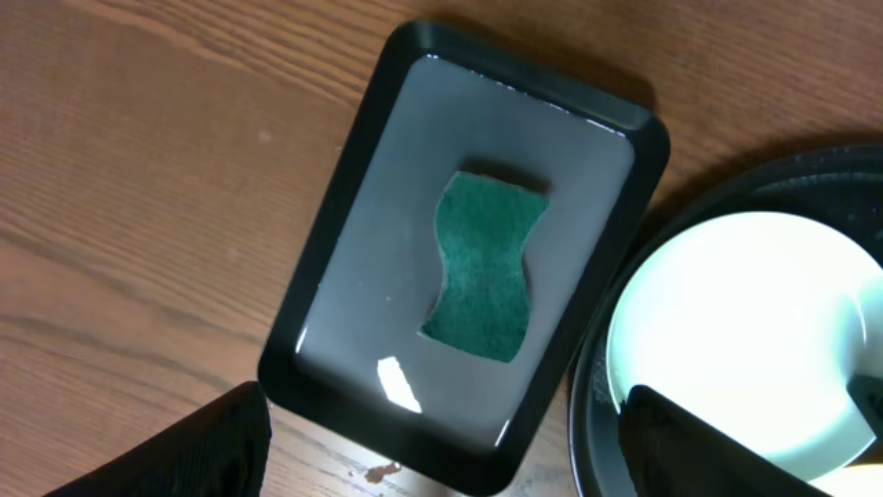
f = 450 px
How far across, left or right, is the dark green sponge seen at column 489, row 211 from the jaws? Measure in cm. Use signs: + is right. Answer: 2.9
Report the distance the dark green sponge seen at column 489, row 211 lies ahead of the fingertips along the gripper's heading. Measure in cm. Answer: 19.9
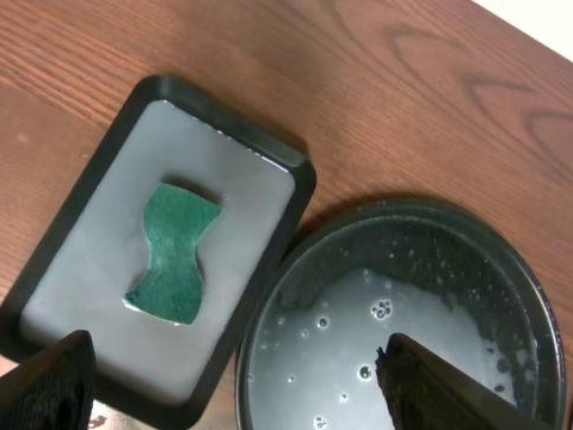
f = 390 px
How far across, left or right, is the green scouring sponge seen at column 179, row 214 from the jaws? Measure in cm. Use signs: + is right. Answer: -5.2
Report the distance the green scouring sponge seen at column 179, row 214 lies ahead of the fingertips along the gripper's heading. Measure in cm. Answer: 24.2
